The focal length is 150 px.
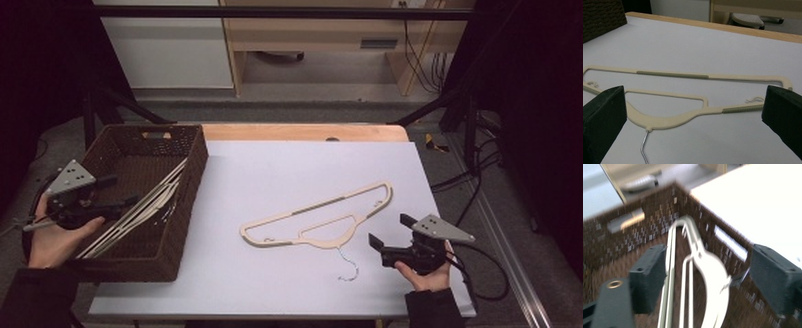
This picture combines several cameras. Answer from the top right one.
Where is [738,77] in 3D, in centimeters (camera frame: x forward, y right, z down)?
(27.8, 8.3, -0.8)

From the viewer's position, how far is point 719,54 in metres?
0.34

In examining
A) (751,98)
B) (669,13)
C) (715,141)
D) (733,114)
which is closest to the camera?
(715,141)

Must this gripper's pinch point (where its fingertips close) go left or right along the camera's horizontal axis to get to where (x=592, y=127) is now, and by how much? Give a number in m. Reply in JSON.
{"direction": "left", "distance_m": 0.041}

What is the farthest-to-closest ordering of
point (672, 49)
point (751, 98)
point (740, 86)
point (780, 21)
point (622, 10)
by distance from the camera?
point (780, 21), point (622, 10), point (672, 49), point (740, 86), point (751, 98)

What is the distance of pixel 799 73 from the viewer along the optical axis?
286 millimetres

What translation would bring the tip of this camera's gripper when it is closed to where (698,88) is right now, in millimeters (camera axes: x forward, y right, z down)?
(153, 10, 5)

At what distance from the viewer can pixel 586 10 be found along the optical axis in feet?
1.28

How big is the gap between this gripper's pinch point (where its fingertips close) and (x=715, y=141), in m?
0.11

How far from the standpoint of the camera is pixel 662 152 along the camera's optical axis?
18.4 centimetres

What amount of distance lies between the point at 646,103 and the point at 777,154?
192 mm

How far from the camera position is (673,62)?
1.073 feet

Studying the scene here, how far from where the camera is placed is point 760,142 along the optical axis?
19.1cm

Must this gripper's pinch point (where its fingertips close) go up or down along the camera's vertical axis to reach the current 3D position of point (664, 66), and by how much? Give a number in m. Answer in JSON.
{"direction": "up", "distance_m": 0.040}

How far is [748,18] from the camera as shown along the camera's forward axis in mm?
1775

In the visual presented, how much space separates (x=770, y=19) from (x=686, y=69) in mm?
1978

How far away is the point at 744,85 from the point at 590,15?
0.45m

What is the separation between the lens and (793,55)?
1.073 ft

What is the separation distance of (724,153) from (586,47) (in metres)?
0.44

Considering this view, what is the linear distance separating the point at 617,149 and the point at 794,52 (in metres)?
0.38

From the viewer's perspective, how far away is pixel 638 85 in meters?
0.28

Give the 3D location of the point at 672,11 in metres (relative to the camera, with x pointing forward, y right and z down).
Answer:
(1.630, -0.226, -0.786)

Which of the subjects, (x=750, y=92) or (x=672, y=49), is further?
(x=672, y=49)

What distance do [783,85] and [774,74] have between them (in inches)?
1.39

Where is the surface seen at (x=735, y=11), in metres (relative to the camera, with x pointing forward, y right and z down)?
(1.384, 0.387, -0.640)

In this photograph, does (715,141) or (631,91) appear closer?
(715,141)
